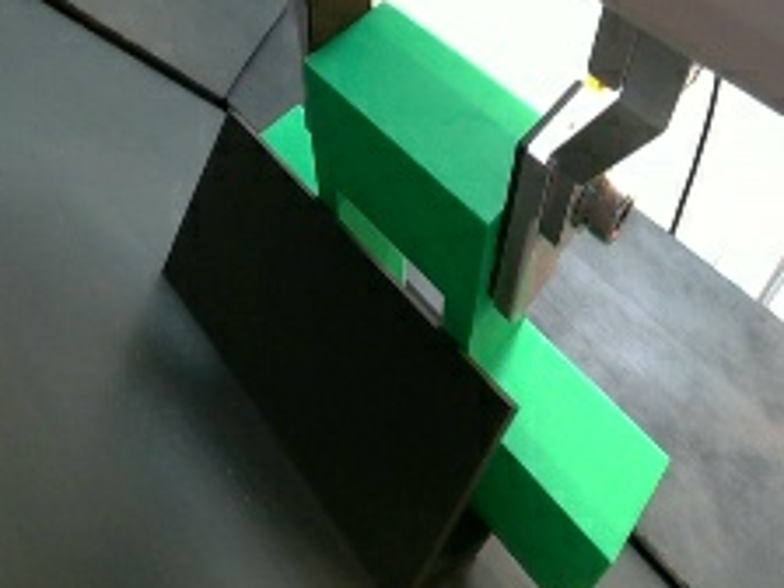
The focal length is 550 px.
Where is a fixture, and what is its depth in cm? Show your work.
Position in the image: (313, 372)
Edge pixels: (191, 203), (458, 514)
Apparent size = sqrt((458 - 191)^2 + (514 - 203)^2) = 410 px
Physical size ≈ 11.7 cm
Depth = focal length * physical size / apparent size = 550 * 11.7 / 410 = 15.7 cm
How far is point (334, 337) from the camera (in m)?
0.153
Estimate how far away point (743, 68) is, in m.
0.062
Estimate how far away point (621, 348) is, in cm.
38.3
